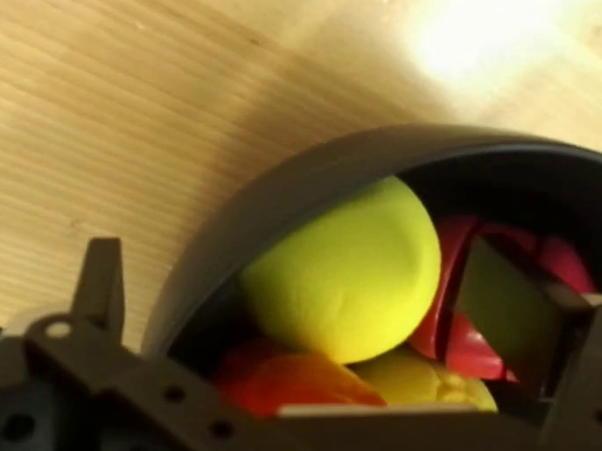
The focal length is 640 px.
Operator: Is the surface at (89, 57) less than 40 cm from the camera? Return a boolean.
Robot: true
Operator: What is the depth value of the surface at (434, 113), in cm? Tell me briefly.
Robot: The range from the camera to the surface at (434, 113) is 20.4 cm.
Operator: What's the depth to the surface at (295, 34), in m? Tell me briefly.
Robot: From the lens, the surface at (295, 34) is about 0.180 m away.
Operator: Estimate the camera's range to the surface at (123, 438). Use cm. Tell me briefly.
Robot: The surface at (123, 438) has a depth from the camera of 8.8 cm.
